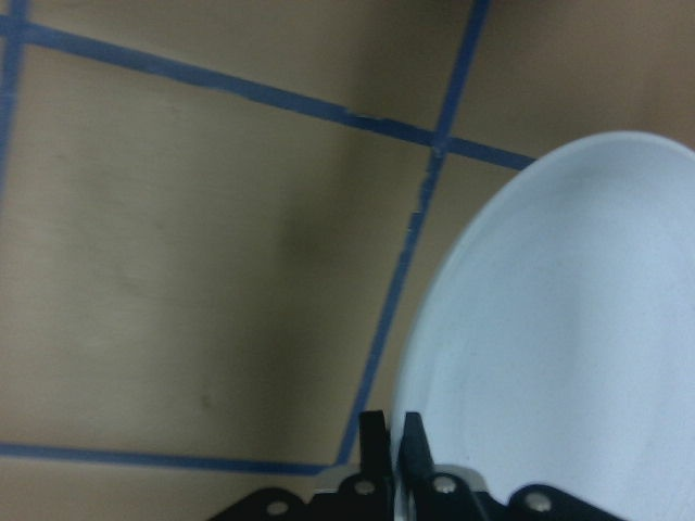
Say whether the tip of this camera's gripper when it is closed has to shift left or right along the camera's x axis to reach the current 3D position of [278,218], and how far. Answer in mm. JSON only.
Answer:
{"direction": "left", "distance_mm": 55}

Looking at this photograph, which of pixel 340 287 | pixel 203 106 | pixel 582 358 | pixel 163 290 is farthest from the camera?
pixel 340 287

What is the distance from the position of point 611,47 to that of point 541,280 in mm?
213

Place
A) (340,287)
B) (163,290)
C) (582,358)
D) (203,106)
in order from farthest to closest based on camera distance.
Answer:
(340,287) > (163,290) > (203,106) > (582,358)

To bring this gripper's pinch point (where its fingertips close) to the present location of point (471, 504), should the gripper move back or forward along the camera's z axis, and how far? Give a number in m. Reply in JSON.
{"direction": "back", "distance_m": 0.054}

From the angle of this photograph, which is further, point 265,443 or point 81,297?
point 265,443

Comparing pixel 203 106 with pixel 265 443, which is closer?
pixel 203 106

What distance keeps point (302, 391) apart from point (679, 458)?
8.19 inches

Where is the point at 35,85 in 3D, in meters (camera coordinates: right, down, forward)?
(-0.157, -0.088, 0.250)

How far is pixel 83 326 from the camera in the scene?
28.6 centimetres

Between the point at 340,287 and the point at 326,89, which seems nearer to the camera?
the point at 326,89

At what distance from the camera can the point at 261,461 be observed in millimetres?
338

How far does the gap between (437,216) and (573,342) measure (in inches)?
5.54

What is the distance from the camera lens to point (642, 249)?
0.20m

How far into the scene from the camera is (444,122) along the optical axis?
30.4cm

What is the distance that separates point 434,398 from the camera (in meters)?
0.18

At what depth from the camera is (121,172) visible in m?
0.27

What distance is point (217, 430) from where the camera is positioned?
12.74 inches

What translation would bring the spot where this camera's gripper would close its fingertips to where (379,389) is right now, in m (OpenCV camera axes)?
(0.007, 0.029, 0.185)

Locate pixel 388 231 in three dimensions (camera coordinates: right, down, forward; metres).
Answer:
(0.024, -0.019, 0.315)

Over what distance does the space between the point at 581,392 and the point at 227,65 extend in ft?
0.76

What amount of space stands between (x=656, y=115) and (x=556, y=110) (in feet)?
0.25

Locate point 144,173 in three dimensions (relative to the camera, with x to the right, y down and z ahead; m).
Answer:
(-0.111, -0.049, 0.273)

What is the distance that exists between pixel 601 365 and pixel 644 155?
3.26 inches

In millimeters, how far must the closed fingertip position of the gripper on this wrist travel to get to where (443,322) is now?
45

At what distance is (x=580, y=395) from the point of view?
202 millimetres

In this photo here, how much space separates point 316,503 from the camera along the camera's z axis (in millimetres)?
114
